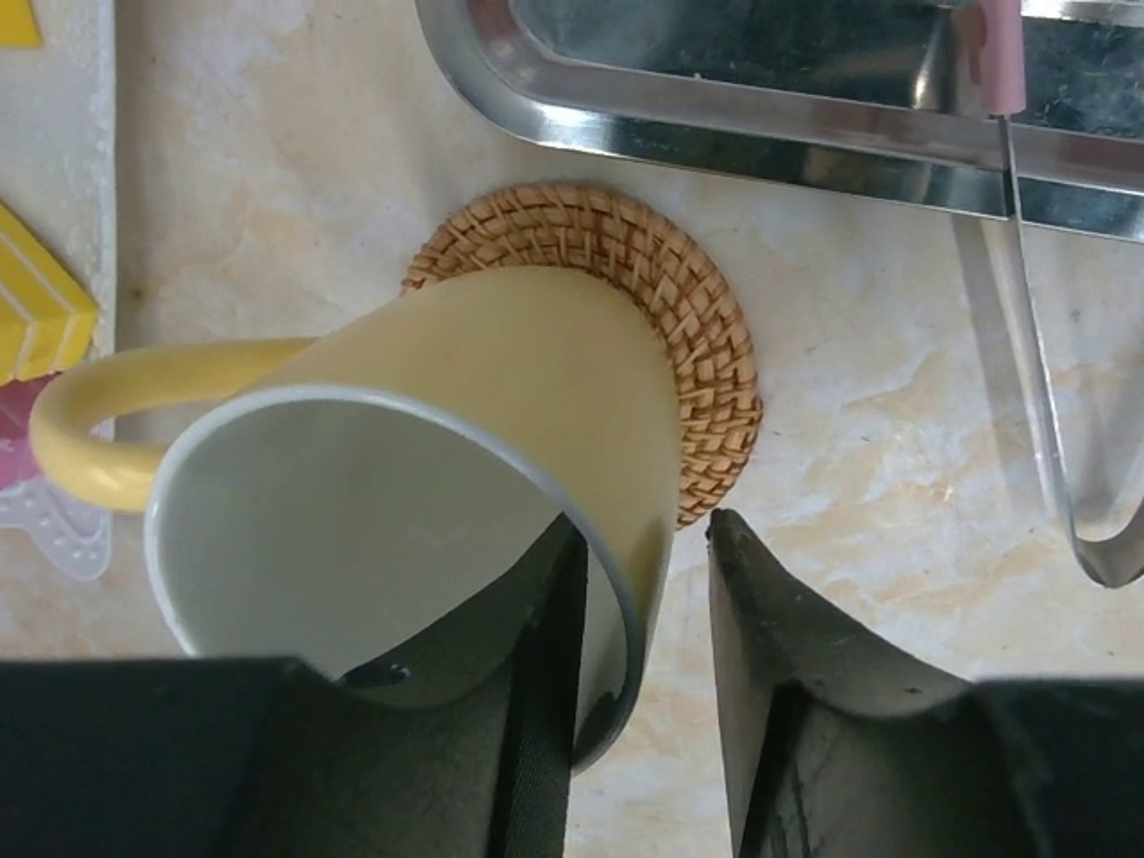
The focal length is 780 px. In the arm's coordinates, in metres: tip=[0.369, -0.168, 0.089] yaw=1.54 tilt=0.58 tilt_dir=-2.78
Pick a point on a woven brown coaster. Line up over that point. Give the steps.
Woven brown coaster: at (699, 342)
Where the gripper would land: (706, 423)
Offset right in the image: about -0.002 m
Offset up in the image: about 0.023 m
Image right, in the arm's axes = (cos(yaw), sin(yaw)) = (cos(1.54), sin(1.54)) = (0.031, 1.000)
Image up, in the arm's axes = (-sin(yaw), cos(yaw)) = (-1.000, 0.031)
Move = offset right * image right + offset up * image up = -0.002 * (0.031, 1.000) + 0.023 * (-1.000, 0.031) = (-0.023, -0.001) m
Goal = tip + move = (0.369, -0.168) + (-0.023, -0.001) = (0.346, -0.169) m
Length of the move = sqrt((-0.023)^2 + (-0.001)^2) = 0.023 m
Lined up before moving (within 0.02 m)? 0.023 >= 0.02, so no
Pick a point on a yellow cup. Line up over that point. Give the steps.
Yellow cup: at (417, 447)
Where the gripper would land: (706, 423)
Offset right in the image: about -0.058 m
Offset up in the image: about 0.005 m, ignoring height (the point only appears below the landing spot because of the viewpoint)
Image right, in the arm's axes = (cos(yaw), sin(yaw)) = (cos(1.54), sin(1.54)) = (0.031, 1.000)
Image up, in the arm's axes = (-sin(yaw), cos(yaw)) = (-1.000, 0.031)
Move = offset right * image right + offset up * image up = -0.058 * (0.031, 1.000) + 0.005 * (-1.000, 0.031) = (-0.007, -0.058) m
Goal = tip + move = (0.369, -0.168) + (-0.007, -0.058) = (0.362, -0.226) m
Length of the move = sqrt((-0.007)^2 + (-0.058)^2) = 0.058 m
Lined up before moving (within 0.02 m)? 0.058 >= 0.02, so no
